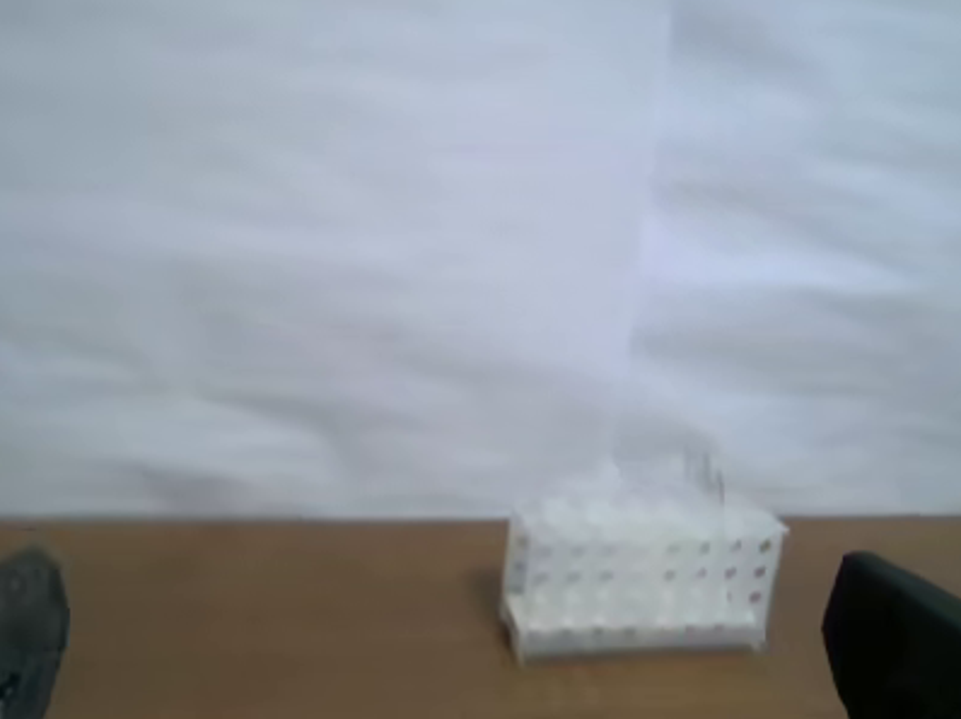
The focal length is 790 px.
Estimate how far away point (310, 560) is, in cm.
60.5
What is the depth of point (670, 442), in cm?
70.7
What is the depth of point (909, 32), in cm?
65.6
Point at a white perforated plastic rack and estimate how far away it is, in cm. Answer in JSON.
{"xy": [641, 558], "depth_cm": 51.0}
